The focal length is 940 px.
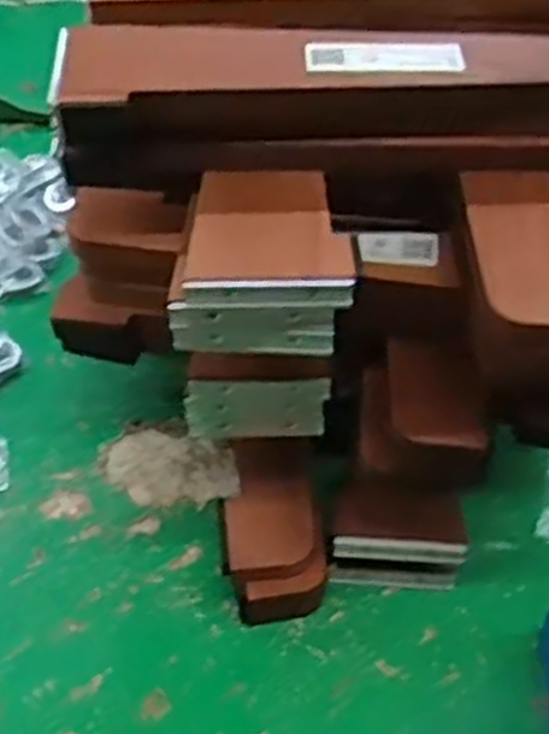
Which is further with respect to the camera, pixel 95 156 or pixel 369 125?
pixel 369 125

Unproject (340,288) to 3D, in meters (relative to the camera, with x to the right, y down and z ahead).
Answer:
(0.031, -0.036, 0.447)

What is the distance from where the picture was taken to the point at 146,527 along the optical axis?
61.8 cm

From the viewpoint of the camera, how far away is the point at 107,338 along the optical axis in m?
0.644

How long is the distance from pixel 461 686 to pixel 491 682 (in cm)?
1.9

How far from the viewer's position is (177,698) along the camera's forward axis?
525mm

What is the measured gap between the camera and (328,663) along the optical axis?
546 millimetres

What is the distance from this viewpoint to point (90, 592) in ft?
1.911

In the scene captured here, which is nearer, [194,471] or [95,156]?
[95,156]

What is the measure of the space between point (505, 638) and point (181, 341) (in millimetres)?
276

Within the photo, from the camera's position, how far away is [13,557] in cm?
60.1

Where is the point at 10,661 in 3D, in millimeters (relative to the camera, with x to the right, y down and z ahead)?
(-159, 177, 551)

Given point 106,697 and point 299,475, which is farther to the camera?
point 299,475

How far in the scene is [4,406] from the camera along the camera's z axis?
697 millimetres

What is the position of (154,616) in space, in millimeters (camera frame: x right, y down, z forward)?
(-74, 155, 569)

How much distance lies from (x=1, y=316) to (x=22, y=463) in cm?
16.4

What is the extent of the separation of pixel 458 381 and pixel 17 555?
30.3 cm

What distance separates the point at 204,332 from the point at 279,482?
159mm

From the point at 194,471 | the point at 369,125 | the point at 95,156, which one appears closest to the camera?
the point at 95,156

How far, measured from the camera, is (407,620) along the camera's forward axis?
0.568 m

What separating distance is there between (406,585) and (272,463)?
0.377 feet

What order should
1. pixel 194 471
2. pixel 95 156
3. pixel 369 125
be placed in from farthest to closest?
pixel 194 471 → pixel 369 125 → pixel 95 156

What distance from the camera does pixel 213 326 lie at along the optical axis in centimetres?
46.5
